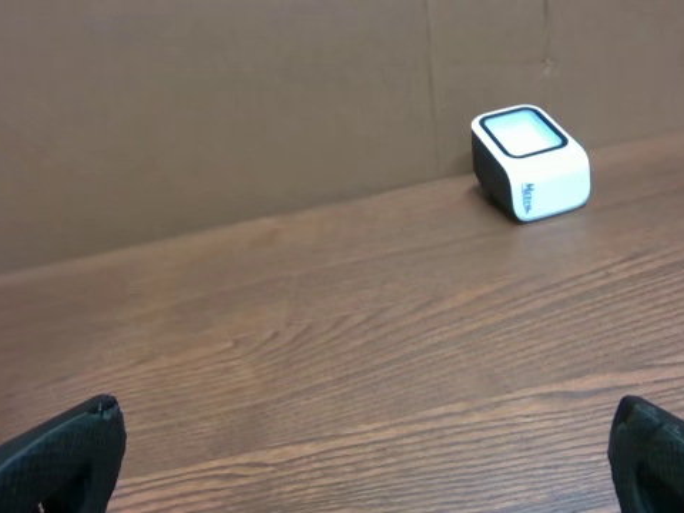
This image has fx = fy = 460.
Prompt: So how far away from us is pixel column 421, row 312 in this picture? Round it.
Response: Approximately 39 centimetres.

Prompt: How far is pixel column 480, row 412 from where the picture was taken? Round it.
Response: The depth is 29 centimetres.

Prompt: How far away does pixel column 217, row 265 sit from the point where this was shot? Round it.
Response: 54 centimetres.

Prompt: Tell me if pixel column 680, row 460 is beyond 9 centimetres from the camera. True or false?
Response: false

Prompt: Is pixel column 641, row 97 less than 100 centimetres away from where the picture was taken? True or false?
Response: true

